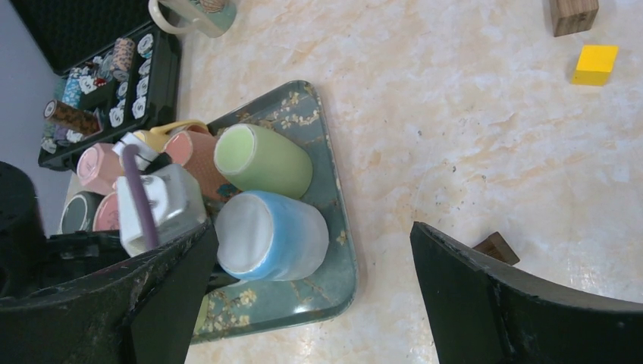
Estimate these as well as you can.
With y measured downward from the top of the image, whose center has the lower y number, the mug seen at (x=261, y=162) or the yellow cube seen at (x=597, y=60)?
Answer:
the yellow cube
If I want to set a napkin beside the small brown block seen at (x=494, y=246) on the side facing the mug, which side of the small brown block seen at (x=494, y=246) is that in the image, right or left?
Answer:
left
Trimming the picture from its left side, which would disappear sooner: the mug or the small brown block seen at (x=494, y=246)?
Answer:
the mug
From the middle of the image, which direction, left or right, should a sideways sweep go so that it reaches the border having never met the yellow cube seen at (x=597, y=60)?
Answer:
left
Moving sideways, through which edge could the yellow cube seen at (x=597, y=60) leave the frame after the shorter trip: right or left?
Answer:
right
